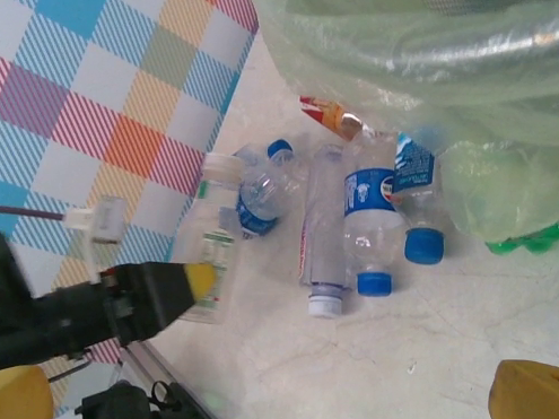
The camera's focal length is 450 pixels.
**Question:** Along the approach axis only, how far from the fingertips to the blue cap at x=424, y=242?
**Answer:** Approx. 0.248 m

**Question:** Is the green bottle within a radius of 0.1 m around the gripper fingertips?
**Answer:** No

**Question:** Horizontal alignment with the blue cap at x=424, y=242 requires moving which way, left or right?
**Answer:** Right

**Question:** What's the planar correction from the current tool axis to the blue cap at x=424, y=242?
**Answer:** Right 0.129 m / down 0.102 m

